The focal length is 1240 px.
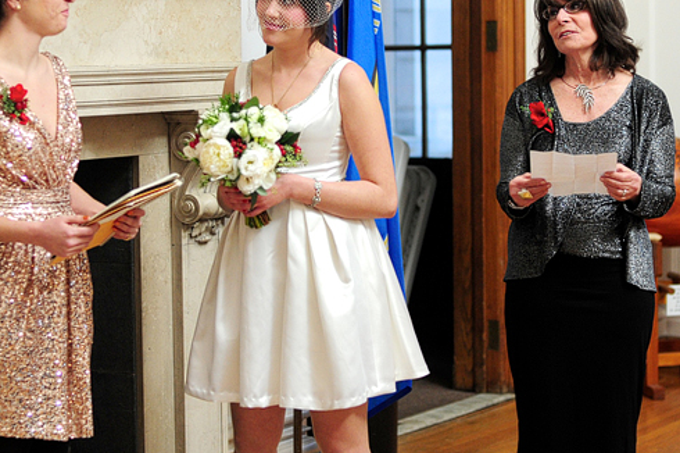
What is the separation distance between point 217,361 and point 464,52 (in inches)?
117

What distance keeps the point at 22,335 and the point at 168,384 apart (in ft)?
2.69

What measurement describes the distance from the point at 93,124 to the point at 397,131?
391 cm

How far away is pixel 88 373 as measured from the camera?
2702 mm

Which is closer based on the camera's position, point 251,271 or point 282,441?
point 251,271

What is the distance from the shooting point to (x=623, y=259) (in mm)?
3060

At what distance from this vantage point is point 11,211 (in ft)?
8.24

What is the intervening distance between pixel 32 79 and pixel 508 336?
1412 millimetres

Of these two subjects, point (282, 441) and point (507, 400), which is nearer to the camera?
point (282, 441)

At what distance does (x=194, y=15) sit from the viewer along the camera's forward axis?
321cm

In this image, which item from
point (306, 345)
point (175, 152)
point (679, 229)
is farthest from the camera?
point (679, 229)

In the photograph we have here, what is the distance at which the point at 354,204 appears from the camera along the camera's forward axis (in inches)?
110

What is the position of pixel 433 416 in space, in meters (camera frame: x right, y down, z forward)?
(0.39, 0.79, 5.23)

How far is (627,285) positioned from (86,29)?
1.46 m

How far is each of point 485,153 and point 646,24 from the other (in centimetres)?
123

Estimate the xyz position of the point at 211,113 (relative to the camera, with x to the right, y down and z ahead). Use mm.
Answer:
(-281, -247, 2693)

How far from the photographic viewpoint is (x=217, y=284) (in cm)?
290

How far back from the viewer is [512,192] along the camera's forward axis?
9.98ft

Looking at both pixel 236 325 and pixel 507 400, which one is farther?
pixel 507 400

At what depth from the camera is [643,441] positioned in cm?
482

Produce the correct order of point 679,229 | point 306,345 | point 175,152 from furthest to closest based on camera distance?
point 679,229 > point 175,152 > point 306,345

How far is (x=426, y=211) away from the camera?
6.47 meters

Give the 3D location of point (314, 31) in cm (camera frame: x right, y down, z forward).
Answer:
(-6, -46, 289)
